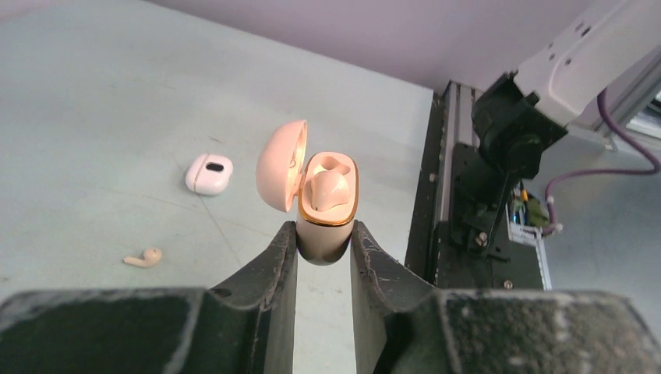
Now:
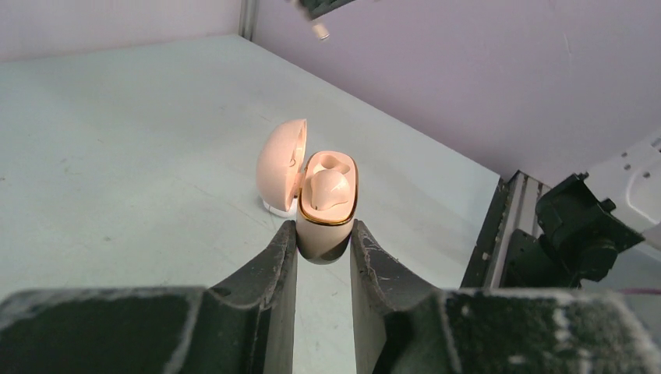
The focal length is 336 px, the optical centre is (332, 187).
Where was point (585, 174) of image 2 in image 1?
[515, 71]
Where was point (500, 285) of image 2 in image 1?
[449, 205]
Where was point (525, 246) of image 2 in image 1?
[467, 158]
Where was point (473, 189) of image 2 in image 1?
[410, 111]
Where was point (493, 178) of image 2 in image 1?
[428, 95]
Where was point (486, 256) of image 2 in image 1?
[433, 177]
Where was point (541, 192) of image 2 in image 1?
[474, 98]
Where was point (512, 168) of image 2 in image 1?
[444, 80]
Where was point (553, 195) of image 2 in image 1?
[486, 99]
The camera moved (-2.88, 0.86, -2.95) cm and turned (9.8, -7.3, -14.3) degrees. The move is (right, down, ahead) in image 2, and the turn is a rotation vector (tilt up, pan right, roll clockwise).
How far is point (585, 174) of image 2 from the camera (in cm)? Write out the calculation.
Match in image 1: (515, 71)
Lens distortion: small
Corrected for the turn = (515, 71) rotated by (-9.8, 7.3, 14.3) degrees = (585, 181)
Disparity in y = 181 - 174 = 7 px, too small to triangulate
Estimated depth ≈ 35.7 cm
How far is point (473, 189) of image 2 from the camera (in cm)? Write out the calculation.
Match in image 1: (410, 111)
Lens distortion: small
Corrected for the turn = (410, 111) rotated by (-9.8, 7.3, 14.3) degrees = (464, 195)
Disparity in x = 464 - 473 = -9 px, too small to triangulate
Estimated depth ≈ 58.6 cm
